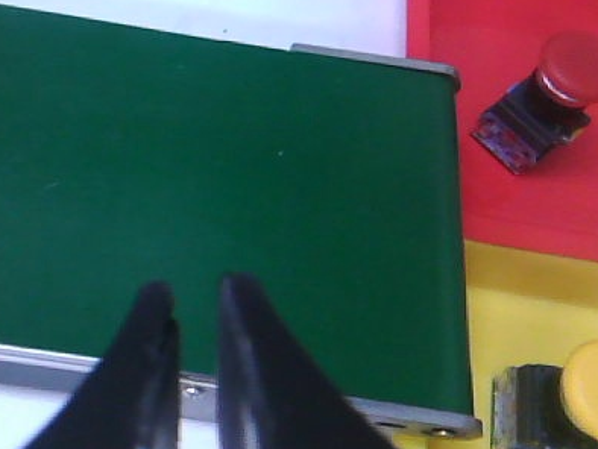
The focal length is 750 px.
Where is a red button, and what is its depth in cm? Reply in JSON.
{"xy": [582, 70], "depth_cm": 34.0}
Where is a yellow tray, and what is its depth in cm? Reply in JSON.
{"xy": [538, 305], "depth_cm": 36.2}
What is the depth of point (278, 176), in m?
0.31
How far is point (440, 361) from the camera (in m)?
0.28
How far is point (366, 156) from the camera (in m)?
0.32
